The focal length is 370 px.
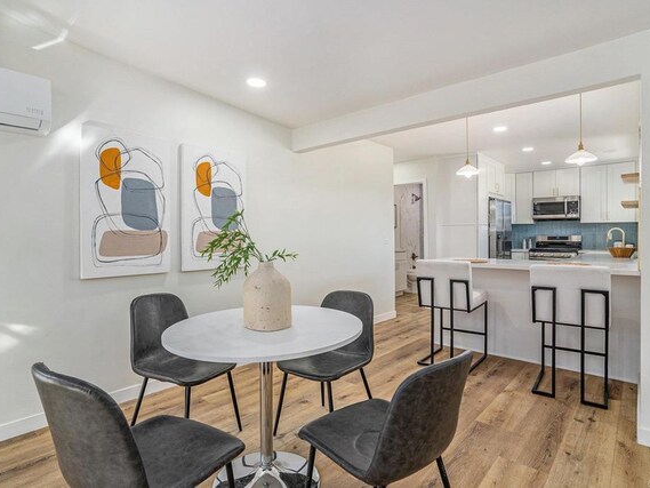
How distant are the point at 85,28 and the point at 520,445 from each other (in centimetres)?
355

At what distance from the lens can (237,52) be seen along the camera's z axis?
242cm

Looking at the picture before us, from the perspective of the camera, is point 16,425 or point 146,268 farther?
point 146,268

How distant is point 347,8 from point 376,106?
1484 millimetres

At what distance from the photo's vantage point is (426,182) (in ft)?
20.6

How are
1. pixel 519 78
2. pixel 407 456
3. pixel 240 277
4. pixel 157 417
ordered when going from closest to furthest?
pixel 407 456, pixel 157 417, pixel 519 78, pixel 240 277

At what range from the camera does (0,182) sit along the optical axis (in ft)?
6.84

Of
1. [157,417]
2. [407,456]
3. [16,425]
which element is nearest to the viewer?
[407,456]

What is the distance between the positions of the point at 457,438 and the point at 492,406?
1.91ft

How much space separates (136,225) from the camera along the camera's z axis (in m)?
2.66

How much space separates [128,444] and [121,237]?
6.26 ft

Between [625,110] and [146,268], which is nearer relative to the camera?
[146,268]

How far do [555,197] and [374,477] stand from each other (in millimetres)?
7264

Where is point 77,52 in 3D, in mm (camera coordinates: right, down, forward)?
(-1635, -1265, 2384)

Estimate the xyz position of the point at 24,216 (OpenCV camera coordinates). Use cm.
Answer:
(-181, -17, 217)

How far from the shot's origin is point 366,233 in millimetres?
4993

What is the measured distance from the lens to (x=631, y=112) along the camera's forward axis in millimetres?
3947

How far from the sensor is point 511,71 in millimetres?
2667

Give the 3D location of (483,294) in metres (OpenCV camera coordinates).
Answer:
(1.52, 0.48, 3.54)

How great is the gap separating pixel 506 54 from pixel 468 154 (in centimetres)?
350

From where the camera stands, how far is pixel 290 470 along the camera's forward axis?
1.90m

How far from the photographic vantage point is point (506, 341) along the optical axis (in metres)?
3.65

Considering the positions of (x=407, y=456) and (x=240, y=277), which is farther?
(x=240, y=277)
